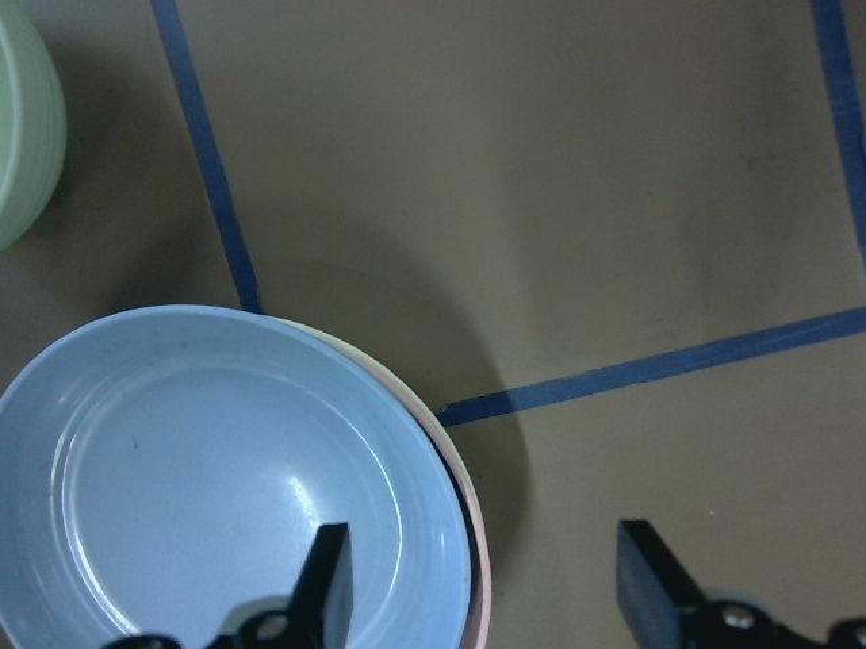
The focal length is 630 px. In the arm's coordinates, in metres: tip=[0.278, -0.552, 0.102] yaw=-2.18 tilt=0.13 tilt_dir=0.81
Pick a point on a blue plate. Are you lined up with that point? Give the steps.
Blue plate: pixel (203, 487)
Going straight down, the gripper lands at: (499, 442)
Error right in the picture: about -0.127 m
Error up in the picture: about -0.019 m
Picture right, in the arm's axes = (cos(yaw), sin(yaw)) = (cos(-2.18), sin(-2.18)) = (-0.572, -0.820)
Picture up, in the arm's axes = (-sin(yaw), cos(yaw)) = (0.820, -0.572)
Move = error right * picture right + error up * picture up = -0.127 * (-0.572, -0.820) + (-0.019) * (0.820, -0.572) = (0.057, 0.115) m
Goal = tip + move = (0.278, -0.552) + (0.057, 0.115) = (0.335, -0.437) m
Distance to move = sqrt(0.057^2 + 0.115^2) = 0.128 m
Lined up (within 0.02 m)? 0.128 >= 0.02, so no
